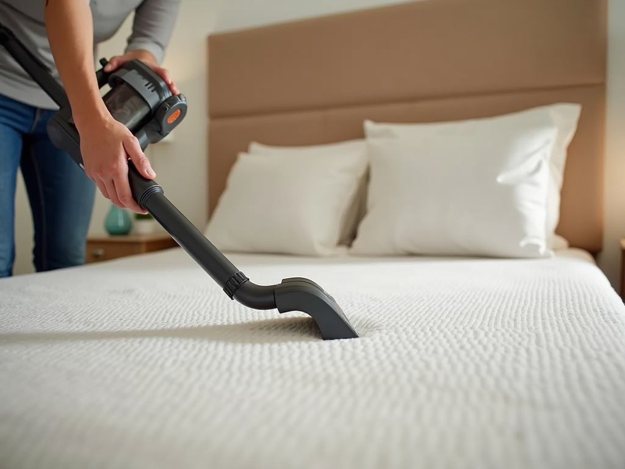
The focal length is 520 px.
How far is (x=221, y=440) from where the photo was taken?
0.39 meters

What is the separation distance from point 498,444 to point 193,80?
2595mm

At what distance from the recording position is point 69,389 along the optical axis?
0.49m

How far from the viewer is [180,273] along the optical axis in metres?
1.32

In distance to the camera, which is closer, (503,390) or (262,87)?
(503,390)

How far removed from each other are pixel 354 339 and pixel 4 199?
1026 mm

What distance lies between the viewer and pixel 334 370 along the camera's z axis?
0.53m

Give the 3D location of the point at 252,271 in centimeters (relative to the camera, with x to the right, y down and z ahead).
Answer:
(-15, 10, 135)

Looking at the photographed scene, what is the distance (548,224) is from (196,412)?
157 centimetres

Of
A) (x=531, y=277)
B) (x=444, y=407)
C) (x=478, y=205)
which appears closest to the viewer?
(x=444, y=407)

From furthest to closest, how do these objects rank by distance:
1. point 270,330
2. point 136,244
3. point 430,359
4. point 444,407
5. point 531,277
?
point 136,244 → point 531,277 → point 270,330 → point 430,359 → point 444,407

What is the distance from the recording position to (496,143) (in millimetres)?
1652

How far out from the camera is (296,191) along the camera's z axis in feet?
6.11

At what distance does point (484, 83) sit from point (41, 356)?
186 cm

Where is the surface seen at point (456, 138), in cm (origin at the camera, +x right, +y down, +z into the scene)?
(47, -32, 172)

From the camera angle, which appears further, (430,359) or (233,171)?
(233,171)

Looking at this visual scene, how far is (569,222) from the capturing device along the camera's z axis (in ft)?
6.20

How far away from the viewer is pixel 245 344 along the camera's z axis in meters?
0.63

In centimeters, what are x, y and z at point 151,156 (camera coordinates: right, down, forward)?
(-86, -42, 278)

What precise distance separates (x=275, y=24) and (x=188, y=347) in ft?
6.86

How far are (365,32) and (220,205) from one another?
955 mm

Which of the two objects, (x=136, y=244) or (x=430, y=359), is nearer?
(x=430, y=359)

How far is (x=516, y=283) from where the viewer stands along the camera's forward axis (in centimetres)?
107
